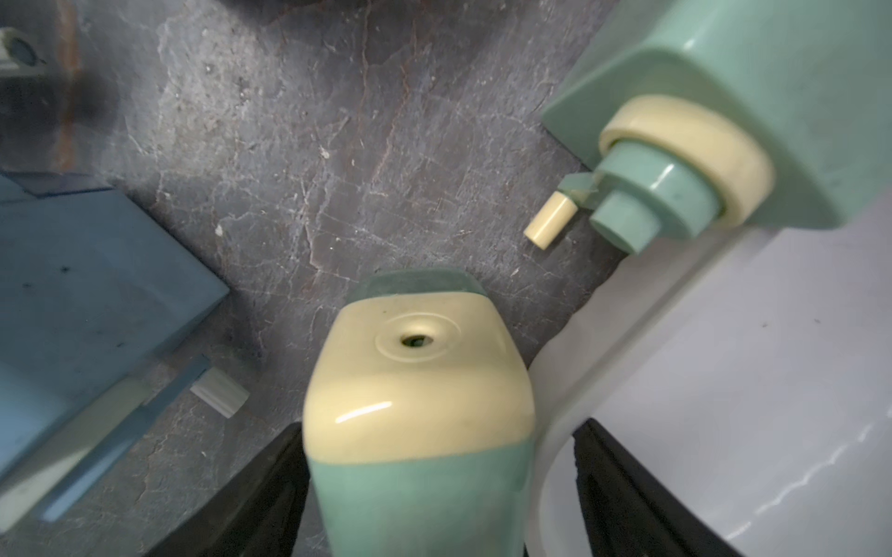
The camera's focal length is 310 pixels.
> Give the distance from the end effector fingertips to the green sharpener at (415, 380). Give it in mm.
35
